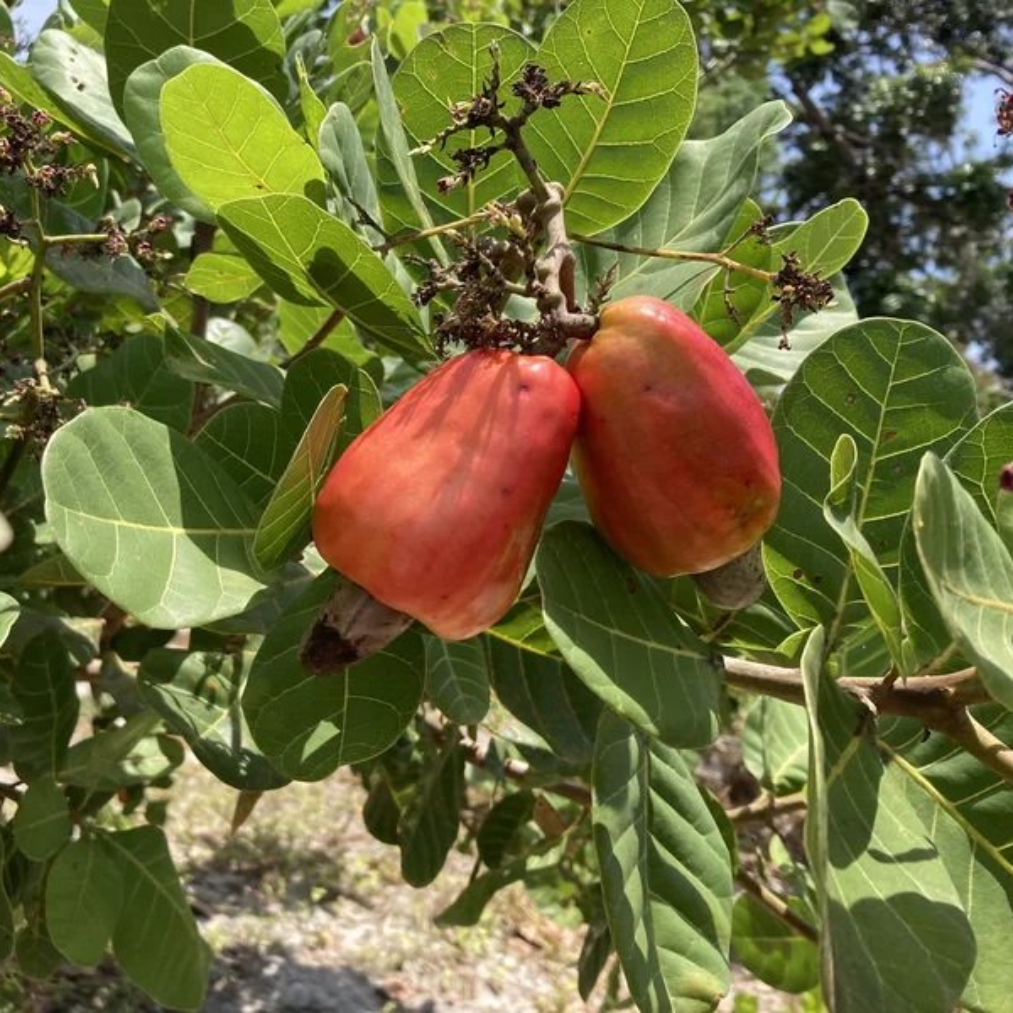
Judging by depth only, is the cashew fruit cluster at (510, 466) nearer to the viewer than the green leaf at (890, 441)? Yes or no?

Yes.

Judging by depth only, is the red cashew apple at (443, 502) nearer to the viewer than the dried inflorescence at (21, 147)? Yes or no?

Yes.

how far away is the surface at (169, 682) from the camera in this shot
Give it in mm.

Estimated at 504 mm.

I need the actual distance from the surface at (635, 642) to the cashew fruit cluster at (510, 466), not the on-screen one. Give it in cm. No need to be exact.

Somewhere around 6 cm.

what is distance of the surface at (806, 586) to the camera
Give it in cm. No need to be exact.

Roughly 43 cm.

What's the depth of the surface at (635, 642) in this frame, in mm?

The surface at (635, 642) sits about 384 mm away.

